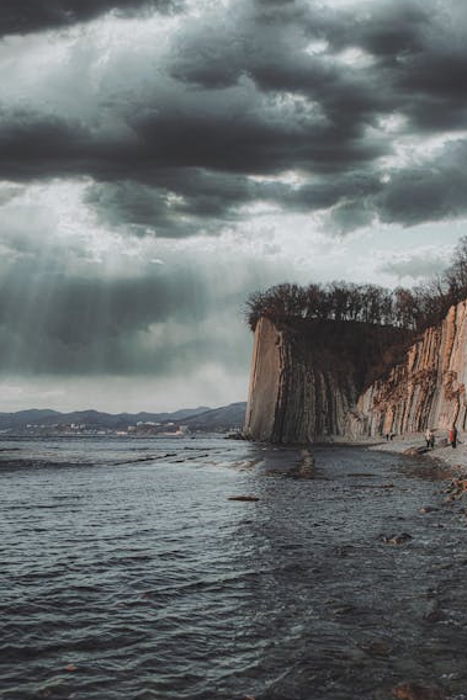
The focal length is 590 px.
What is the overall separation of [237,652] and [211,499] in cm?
1508

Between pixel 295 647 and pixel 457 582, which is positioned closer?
pixel 295 647

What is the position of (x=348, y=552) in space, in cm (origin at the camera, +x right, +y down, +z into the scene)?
(230, 408, 1161)

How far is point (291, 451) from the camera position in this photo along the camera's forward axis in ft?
199

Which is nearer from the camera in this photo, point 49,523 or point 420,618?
point 420,618

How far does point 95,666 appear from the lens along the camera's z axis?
6025 mm

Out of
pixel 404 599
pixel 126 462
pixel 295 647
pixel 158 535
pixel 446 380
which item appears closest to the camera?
pixel 295 647

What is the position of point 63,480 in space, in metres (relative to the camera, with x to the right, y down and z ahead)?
(-8.81, 6.78, 30.56)

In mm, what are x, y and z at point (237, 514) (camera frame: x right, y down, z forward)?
(111, 4874, 17207)

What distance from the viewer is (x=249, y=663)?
6.03 metres

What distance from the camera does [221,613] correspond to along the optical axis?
780 centimetres

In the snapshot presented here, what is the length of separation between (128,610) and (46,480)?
23849mm

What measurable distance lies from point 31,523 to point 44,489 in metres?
9.62

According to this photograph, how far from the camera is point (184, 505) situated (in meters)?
19.6

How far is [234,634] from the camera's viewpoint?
6.97 metres

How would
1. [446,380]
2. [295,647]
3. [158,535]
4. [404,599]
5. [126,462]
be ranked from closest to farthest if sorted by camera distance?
[295,647] < [404,599] < [158,535] < [126,462] < [446,380]

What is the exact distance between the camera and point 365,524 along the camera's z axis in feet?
49.6

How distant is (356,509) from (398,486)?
728 centimetres

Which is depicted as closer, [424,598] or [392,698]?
[392,698]

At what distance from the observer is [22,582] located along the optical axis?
9541 millimetres

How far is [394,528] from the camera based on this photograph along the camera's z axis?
14.4 metres

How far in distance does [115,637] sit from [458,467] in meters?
28.5

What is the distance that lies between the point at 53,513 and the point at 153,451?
2087 inches
